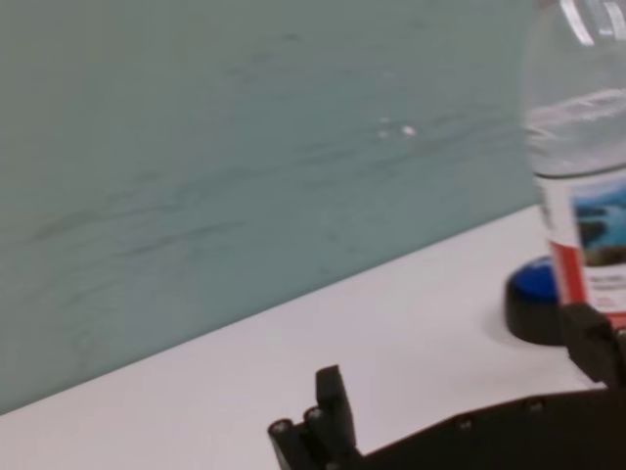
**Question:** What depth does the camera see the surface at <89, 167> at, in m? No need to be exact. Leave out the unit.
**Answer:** 0.52

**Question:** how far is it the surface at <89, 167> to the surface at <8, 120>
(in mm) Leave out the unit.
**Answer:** 72

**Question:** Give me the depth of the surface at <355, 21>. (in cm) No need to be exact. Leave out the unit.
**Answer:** 55

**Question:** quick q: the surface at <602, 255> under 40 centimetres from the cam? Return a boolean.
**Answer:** True

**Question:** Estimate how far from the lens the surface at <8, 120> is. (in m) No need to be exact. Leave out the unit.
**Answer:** 0.49

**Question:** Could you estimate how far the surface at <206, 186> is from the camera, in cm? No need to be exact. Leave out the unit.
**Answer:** 55

